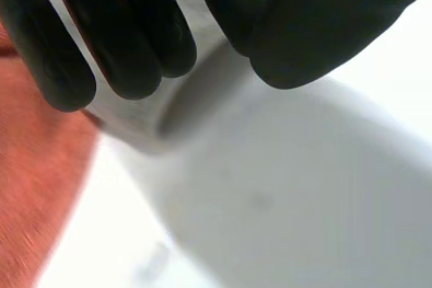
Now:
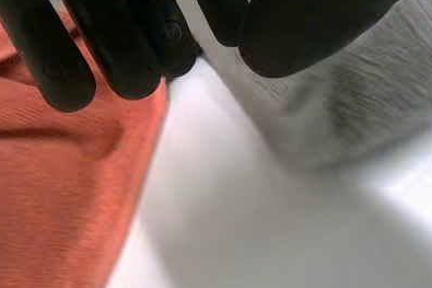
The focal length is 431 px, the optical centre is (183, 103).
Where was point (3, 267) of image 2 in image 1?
[4, 145]
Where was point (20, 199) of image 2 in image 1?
[6, 97]
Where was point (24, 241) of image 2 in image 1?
[17, 126]
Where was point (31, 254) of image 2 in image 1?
[25, 135]
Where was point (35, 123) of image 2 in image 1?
[5, 42]
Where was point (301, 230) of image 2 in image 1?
[236, 58]
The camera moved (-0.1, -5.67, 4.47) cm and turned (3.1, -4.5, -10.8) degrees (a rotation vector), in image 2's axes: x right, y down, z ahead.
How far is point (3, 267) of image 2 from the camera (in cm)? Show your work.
Same point in image 1: (4, 145)
Lens distortion: small
With the camera's turn undone = (4, 145) rotated by (-3.1, 4.5, 10.8) degrees = (35, 137)
Disparity in y = 137 − 267 = -130 px
Pixels from centre = 137 − 103 = 34 px
Depth = (focal length × move down − pixels from centre × move ahead) / disparity = (431 × (-5.67) − 34 × 4.47) / (-130) = (-2443.77 − 151.98) / (-130) = -2595.75 / (-130) = 20.0 cm
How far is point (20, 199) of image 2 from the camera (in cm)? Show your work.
Same point in image 1: (6, 97)
Lens distortion: small
With the camera's turn undone = (6, 97) rotated by (-3.1, 4.5, 10.8) degrees = (46, 91)
Disparity in y = 91 − 199 = -108 px
Pixels from centre = 91 − 103 = -12 px
Depth = (focal length × move down − pixels from centre × move ahead) / disparity = (431 × (-5.67) − (-12) × 4.47) / (-108) = (-2443.77 − (-53.64)) / (-108) = -2390.13 / (-108) = 22.1 cm
